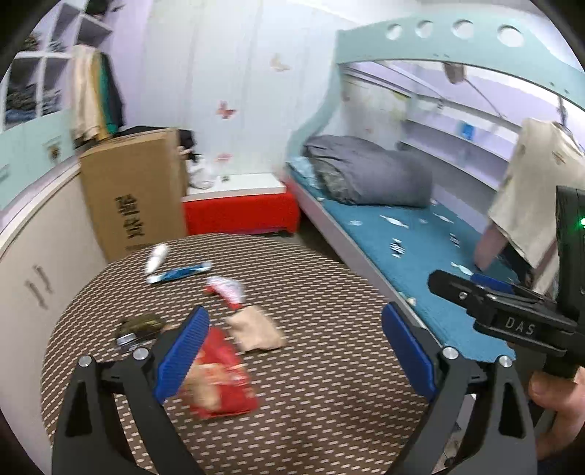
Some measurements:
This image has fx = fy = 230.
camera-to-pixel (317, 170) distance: 142.4 cm.
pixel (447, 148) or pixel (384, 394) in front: Pixel (384, 394).
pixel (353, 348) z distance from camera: 26.7 cm.
